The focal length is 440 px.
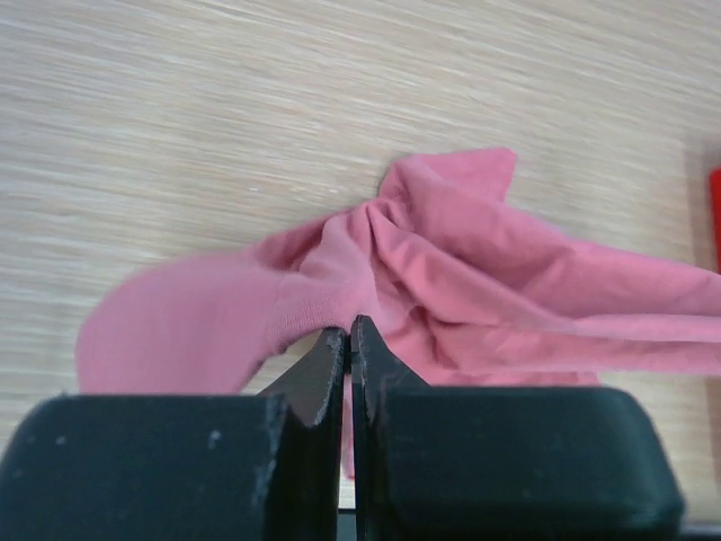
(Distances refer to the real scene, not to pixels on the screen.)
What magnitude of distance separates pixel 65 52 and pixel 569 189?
1.818ft

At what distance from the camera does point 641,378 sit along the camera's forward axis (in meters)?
0.508

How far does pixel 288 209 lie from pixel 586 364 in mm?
310

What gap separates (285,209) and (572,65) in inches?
16.04

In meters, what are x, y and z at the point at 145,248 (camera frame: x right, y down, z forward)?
(-0.202, -0.023, 0.413)

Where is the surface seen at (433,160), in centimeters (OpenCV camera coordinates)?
(7.7, -12.0, 47.4)

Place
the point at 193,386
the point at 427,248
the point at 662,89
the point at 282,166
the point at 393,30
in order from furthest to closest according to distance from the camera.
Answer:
1. the point at 662,89
2. the point at 393,30
3. the point at 282,166
4. the point at 427,248
5. the point at 193,386

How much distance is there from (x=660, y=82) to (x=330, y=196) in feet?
1.562

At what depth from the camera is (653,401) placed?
0.508 m

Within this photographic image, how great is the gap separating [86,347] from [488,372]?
36.0cm

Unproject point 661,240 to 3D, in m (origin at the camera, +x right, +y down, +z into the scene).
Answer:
(0.372, -0.040, 0.542)

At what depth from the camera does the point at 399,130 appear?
48.5cm

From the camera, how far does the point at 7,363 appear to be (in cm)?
37.8

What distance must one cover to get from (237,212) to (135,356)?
0.527 feet

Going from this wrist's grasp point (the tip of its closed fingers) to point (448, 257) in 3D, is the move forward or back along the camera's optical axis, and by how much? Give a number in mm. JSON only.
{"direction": "forward", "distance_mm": 245}

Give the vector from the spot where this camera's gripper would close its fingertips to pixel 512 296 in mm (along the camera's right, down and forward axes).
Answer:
(129, 2, 219)

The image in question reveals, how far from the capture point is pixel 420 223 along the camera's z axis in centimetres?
43.0

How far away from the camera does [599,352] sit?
37.1 cm

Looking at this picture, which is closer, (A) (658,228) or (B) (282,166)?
(B) (282,166)

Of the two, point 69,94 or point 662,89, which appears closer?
point 69,94

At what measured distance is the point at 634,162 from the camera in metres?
0.550

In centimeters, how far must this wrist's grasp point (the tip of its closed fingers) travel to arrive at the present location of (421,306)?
28.4

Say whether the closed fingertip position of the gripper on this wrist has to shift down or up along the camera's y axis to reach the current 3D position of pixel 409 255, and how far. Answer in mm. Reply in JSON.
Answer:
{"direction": "up", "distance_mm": 34}

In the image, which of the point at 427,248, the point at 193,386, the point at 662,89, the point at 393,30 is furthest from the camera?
the point at 662,89

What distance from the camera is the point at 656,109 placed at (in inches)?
22.42

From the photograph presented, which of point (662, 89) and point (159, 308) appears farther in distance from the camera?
point (662, 89)

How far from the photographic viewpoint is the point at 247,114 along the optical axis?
45.2cm
